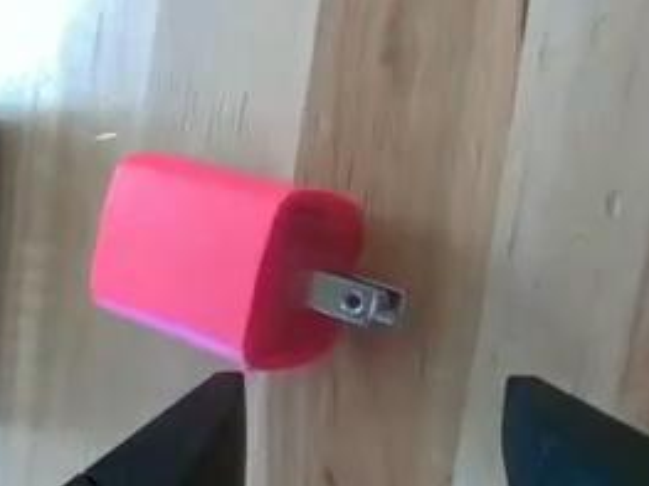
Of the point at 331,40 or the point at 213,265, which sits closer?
the point at 213,265

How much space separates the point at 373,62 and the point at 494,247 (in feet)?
0.147

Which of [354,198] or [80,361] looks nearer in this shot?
[354,198]

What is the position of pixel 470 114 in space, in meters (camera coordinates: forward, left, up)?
(0.153, -0.027, 0.024)

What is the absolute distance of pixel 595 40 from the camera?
142 millimetres

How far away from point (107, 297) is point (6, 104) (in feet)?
0.302

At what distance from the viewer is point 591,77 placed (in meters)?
0.142

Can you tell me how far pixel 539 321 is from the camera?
144 mm

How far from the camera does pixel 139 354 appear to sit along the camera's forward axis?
0.618 ft

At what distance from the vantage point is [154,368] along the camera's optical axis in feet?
0.611

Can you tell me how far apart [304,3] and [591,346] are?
91mm

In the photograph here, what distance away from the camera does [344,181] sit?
0.165 metres

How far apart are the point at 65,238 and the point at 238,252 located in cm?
8.4

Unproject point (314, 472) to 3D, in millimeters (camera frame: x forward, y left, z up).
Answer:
(164, 2, -48)

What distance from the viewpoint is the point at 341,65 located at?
166mm

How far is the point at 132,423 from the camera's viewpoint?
7.41 inches

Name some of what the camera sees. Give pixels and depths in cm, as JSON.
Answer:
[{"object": "pink plug block", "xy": [225, 262], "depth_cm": 13.7}]

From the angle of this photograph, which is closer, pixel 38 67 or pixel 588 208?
pixel 588 208
